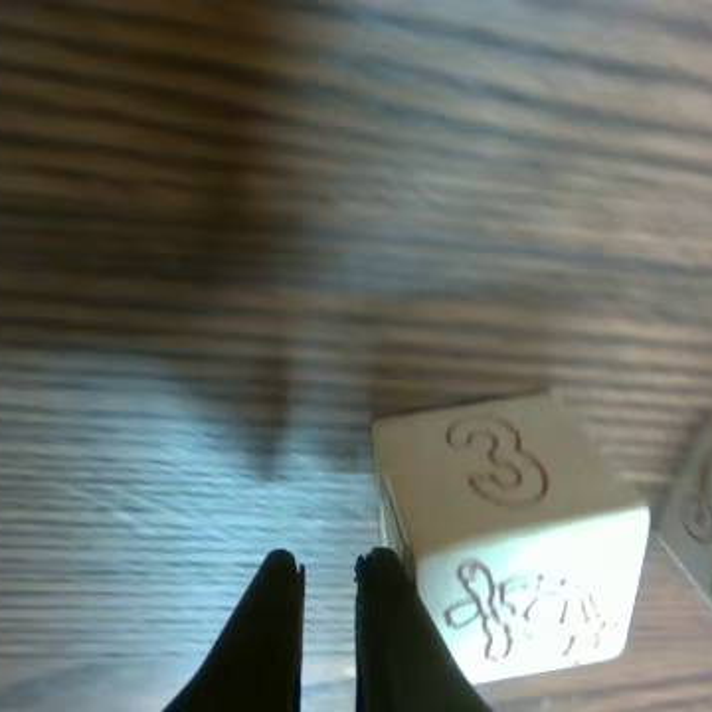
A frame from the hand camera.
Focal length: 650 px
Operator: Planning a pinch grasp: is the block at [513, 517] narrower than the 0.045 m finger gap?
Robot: yes
